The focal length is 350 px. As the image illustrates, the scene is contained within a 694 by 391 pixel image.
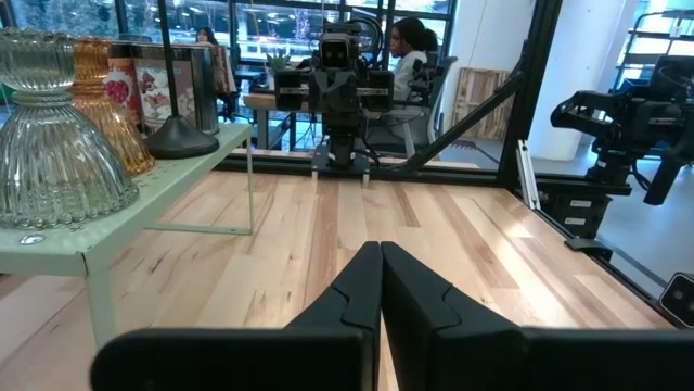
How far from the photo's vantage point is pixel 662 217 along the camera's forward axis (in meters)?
2.95

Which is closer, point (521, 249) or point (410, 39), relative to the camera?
point (521, 249)

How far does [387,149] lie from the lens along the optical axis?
211.3 centimetres

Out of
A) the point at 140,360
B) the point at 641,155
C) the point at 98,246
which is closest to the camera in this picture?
the point at 140,360

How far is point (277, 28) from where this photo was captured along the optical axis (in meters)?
3.90

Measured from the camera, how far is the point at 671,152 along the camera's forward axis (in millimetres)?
686

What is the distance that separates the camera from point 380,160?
81.6cm

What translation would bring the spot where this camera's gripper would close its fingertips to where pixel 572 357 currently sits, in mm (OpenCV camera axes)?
(12, -3, -74)

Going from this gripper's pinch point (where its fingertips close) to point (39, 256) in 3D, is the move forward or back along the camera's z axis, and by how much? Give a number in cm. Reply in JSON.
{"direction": "forward", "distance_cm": 4.5}

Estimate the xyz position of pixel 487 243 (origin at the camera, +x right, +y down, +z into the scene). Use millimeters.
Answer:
(204, 66, 519)

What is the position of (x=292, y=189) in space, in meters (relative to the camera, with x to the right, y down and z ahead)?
(-0.108, -0.018, 0.662)

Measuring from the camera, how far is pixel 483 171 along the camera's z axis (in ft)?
2.59

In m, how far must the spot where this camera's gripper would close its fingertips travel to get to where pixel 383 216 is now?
0.47

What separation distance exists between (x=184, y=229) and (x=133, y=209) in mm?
315

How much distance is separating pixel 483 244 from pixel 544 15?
1.420ft

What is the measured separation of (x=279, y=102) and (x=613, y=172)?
0.71 meters

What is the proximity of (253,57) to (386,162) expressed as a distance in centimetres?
371.1

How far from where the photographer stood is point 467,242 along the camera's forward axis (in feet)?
1.70

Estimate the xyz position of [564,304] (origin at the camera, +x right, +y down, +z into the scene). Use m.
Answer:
(0.246, 0.121, 0.398)

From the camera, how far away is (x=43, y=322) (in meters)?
0.32

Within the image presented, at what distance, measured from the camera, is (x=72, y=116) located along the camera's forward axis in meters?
0.18

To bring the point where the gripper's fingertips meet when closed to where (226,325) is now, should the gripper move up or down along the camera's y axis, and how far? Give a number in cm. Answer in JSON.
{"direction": "down", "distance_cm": 10.1}

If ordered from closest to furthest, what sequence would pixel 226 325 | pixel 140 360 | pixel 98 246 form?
pixel 140 360
pixel 98 246
pixel 226 325

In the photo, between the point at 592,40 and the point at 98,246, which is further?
the point at 592,40

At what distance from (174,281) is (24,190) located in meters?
0.24

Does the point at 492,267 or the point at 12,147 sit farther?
the point at 492,267

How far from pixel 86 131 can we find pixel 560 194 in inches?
32.12
